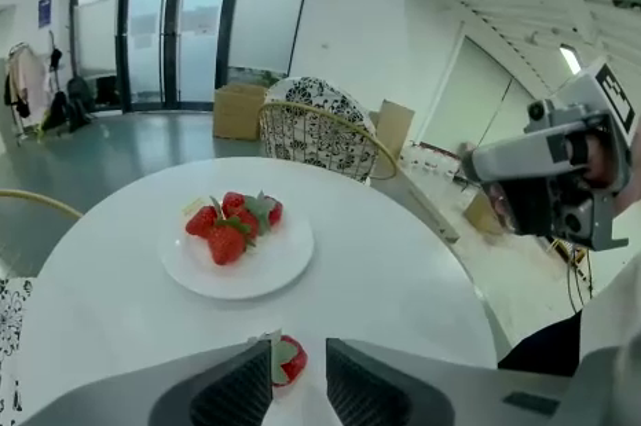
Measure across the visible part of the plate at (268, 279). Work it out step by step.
Actual size ≈ 14.0 cm
Opposite edges: (163, 266), (313, 247)
Apparent size = √((313 - 163)² + (266 - 247)²) = 151 px
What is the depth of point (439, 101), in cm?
274.7
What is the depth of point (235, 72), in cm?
242.5
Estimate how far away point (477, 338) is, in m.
0.17
